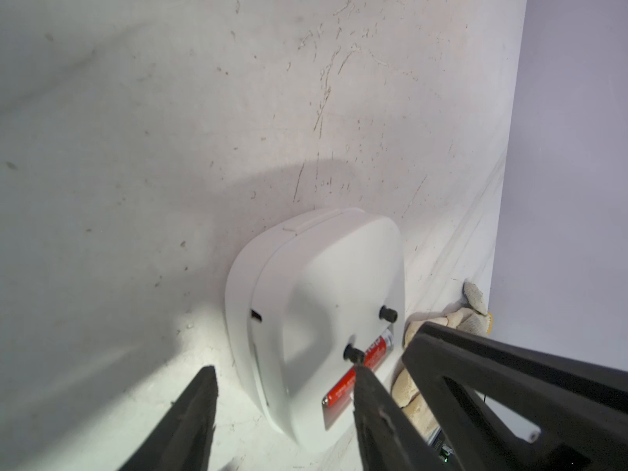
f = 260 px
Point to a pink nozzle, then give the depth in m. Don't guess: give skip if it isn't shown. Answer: skip
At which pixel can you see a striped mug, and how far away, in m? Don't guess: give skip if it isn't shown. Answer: skip
Give the pixel coordinates of a white alarm. Don't guess: give skip if it isn't shown. Answer: [309, 285]
